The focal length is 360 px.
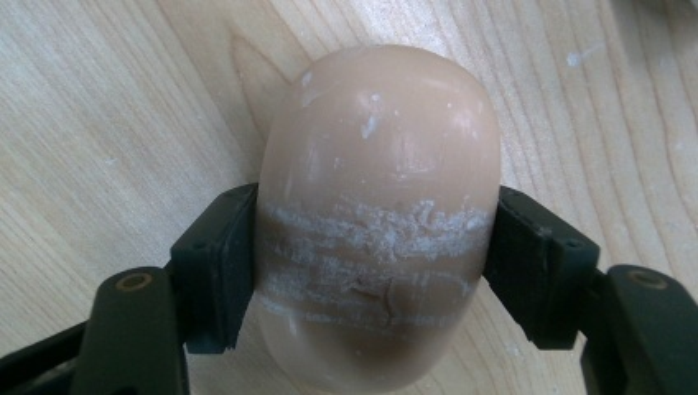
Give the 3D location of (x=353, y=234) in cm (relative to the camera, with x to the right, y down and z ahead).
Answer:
(0.1, 0.7, 6.8)

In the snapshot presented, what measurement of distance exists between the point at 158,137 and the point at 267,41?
0.123 ft

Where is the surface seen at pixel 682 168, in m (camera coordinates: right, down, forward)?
(0.096, -0.008, 0.103)

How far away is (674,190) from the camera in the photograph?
10.5 centimetres

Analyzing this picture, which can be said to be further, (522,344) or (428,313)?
(522,344)

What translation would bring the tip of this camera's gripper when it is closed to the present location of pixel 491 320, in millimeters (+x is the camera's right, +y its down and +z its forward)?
(38, 34, 4)

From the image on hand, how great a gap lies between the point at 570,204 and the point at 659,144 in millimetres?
29

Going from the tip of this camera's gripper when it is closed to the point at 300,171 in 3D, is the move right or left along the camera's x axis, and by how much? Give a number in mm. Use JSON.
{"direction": "left", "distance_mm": 18}

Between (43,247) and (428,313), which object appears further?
(43,247)

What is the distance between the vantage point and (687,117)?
9.9 cm

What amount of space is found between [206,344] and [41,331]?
0.078m

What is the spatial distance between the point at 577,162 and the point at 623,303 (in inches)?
2.26

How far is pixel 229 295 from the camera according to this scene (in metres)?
0.067

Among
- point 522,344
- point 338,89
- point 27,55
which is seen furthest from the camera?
point 522,344

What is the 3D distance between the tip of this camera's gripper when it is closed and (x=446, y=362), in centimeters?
5.6

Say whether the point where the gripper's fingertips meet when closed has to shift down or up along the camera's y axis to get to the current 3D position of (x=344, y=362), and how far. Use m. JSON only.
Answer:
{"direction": "down", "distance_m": 0.030}

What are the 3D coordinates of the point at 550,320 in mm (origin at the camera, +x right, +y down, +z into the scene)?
(39, 24, 68)

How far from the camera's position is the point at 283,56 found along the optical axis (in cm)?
8.9

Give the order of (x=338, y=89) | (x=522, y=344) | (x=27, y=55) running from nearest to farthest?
1. (x=338, y=89)
2. (x=27, y=55)
3. (x=522, y=344)

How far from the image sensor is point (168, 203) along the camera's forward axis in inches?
3.86

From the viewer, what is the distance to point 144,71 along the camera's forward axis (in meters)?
0.089

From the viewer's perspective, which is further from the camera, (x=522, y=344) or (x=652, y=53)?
(x=522, y=344)

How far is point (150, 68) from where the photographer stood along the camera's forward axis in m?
0.089

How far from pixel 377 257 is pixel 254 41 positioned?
0.061 metres

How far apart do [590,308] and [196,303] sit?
70 mm

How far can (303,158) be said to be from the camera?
6.7 centimetres

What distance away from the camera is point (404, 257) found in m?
0.071
